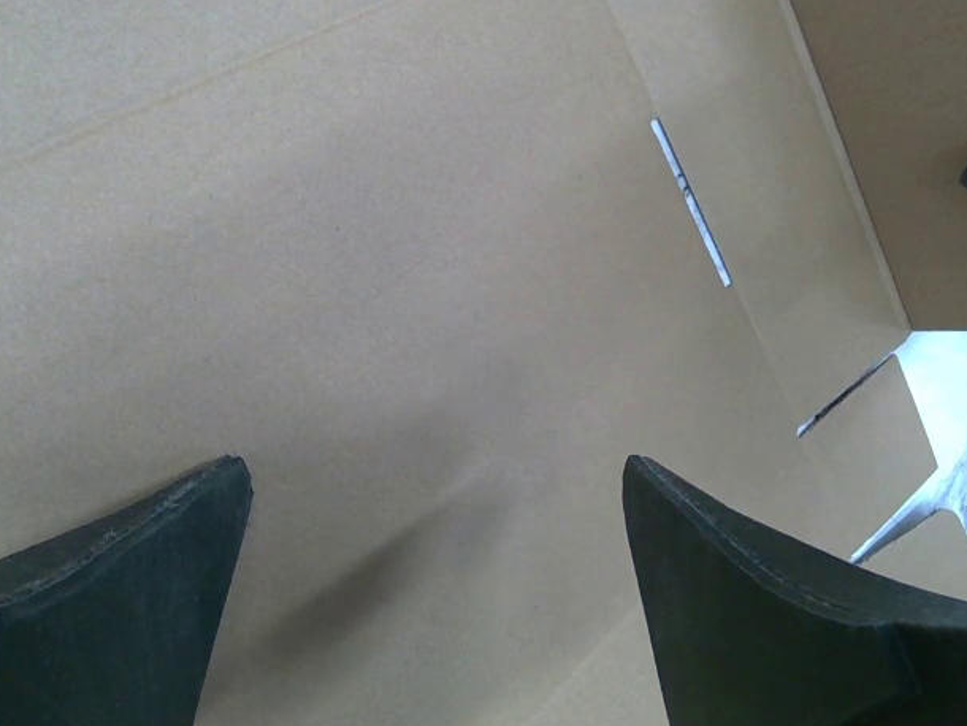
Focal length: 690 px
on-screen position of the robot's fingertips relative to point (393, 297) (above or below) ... below
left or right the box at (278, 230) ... left
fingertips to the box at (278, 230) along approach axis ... 4.7 cm
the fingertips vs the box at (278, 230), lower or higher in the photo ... lower
